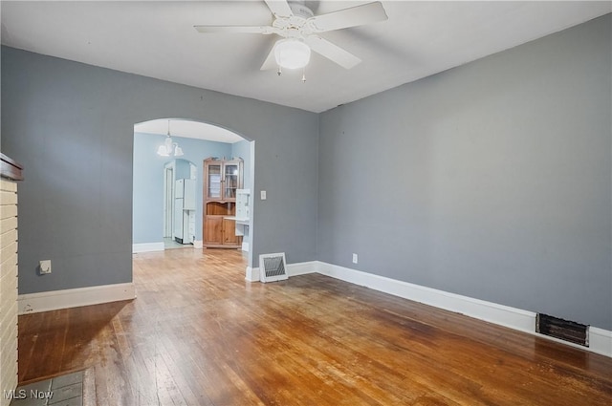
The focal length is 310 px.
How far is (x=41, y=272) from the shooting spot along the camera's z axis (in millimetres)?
3193

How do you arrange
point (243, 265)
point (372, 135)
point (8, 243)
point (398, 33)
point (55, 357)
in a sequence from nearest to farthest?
point (8, 243) < point (55, 357) < point (398, 33) < point (372, 135) < point (243, 265)

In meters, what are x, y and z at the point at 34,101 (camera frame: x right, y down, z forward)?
(-2.77, -1.04, 3.17)

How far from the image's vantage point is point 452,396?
1871 mm

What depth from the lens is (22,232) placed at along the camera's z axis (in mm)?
3125

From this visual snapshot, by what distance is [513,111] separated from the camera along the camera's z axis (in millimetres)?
2916

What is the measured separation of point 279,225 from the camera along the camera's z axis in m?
4.82

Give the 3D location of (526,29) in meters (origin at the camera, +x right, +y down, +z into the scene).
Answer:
(1.86, -1.47, 2.62)

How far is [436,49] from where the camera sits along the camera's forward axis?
296cm

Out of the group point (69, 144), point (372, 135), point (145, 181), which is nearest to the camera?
point (69, 144)

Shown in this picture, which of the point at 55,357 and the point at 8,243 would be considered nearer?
the point at 8,243

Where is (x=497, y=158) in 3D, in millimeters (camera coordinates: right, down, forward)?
(1866, -437, 3023)

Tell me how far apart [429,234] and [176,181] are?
25.0ft

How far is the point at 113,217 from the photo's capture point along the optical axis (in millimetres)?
3576

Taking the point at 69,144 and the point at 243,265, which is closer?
the point at 69,144

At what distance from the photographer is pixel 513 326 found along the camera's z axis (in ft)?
9.42

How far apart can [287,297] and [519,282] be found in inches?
95.3

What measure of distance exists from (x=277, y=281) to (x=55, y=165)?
2987mm

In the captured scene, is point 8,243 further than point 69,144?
No

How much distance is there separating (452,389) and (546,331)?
1386 millimetres

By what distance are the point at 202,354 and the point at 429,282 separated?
2.53 m

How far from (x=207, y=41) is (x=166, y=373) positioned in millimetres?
2753

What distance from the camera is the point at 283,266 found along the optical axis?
15.5ft
